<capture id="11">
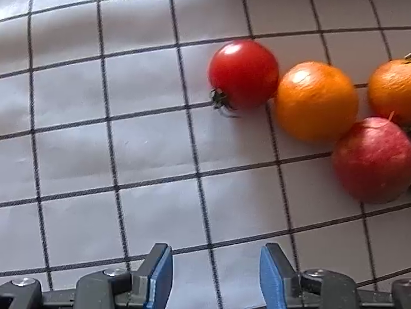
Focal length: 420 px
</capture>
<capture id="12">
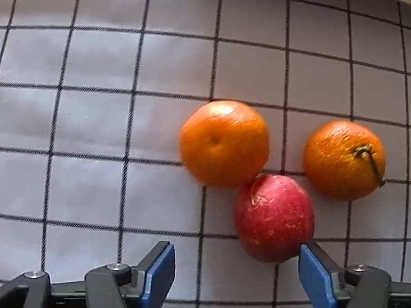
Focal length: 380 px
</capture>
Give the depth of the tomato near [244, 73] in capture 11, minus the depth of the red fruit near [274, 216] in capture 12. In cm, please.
3.1 centimetres
